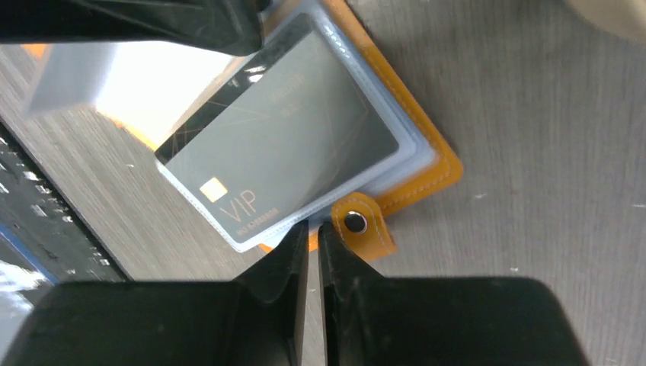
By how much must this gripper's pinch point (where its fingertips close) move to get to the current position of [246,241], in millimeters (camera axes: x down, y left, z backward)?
(7, 30, -1)

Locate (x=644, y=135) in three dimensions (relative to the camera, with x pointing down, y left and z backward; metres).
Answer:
(-0.017, -0.107, -0.108)

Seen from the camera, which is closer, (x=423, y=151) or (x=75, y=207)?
(x=423, y=151)

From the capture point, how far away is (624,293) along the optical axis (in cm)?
14.3

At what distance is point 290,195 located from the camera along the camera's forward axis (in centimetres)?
13.4

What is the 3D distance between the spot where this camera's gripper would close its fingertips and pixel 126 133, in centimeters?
9.7

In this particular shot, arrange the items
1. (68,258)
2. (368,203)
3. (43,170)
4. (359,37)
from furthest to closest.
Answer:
(68,258)
(43,170)
(368,203)
(359,37)

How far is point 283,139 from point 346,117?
2.5 cm

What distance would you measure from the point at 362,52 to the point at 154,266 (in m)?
0.180

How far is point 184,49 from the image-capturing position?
121 mm

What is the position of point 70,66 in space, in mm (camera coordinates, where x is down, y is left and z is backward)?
(-51, 106, -139)

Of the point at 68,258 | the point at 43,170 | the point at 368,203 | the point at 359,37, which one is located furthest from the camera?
the point at 68,258

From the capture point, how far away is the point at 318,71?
0.107 m

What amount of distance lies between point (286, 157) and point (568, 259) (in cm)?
12.7

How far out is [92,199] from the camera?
0.601 ft

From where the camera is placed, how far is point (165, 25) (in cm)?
8.5

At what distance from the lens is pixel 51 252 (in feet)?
0.719

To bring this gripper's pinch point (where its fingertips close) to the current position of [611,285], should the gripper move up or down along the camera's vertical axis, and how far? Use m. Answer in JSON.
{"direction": "down", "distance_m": 0.025}

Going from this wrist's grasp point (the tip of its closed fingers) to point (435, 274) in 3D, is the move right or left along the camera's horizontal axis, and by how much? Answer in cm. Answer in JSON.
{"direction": "right", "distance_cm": 6.0}

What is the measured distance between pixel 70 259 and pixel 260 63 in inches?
8.13

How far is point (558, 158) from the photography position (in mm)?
118

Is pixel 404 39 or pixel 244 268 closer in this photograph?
pixel 404 39

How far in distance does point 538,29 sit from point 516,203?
0.211 ft

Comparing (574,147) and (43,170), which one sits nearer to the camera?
(574,147)

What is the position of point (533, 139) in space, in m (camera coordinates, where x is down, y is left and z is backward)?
(-0.017, -0.076, -0.116)

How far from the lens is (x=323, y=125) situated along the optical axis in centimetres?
11.6
